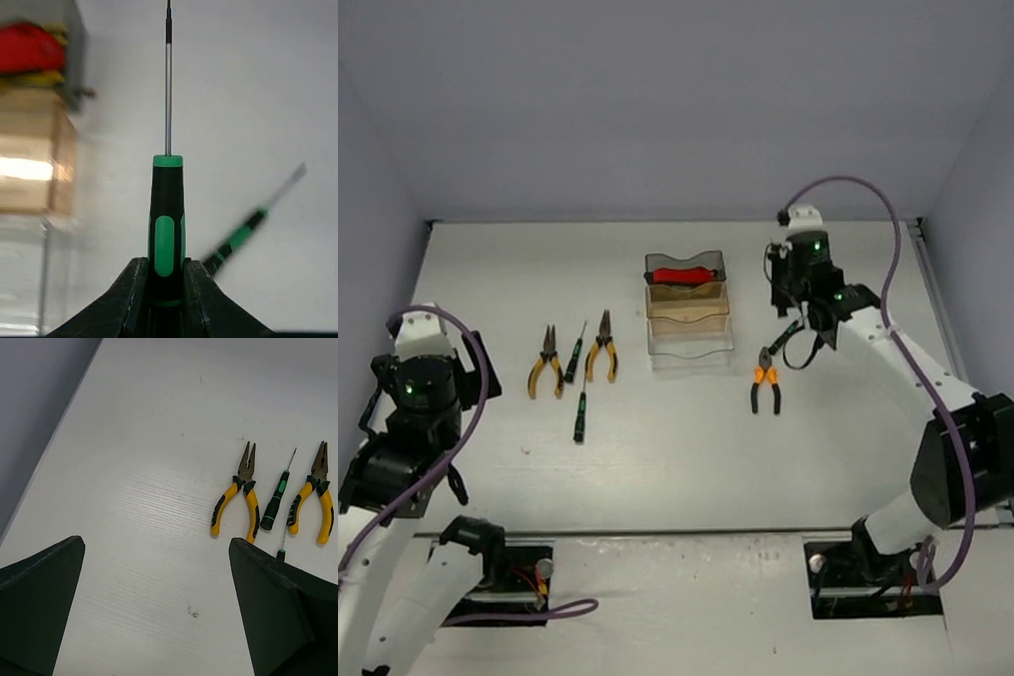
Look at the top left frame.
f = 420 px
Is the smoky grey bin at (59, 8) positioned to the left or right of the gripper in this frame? Left
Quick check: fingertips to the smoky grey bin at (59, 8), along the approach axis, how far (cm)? 22.0 centimetres
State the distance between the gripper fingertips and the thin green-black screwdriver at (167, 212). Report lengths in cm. 2.8 centimetres
